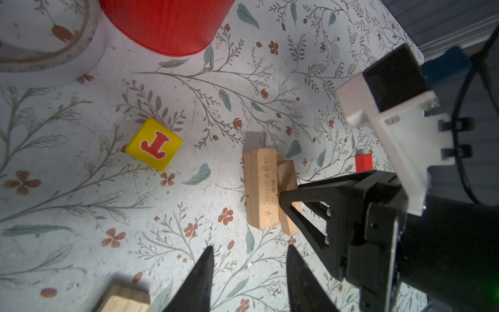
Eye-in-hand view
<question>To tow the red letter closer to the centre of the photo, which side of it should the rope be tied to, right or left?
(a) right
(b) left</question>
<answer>a</answer>
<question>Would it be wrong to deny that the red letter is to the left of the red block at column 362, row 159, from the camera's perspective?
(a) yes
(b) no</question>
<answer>a</answer>
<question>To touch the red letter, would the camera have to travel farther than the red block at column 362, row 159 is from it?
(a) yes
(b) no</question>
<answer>b</answer>
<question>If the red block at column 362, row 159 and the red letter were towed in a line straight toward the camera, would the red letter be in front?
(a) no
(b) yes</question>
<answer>b</answer>
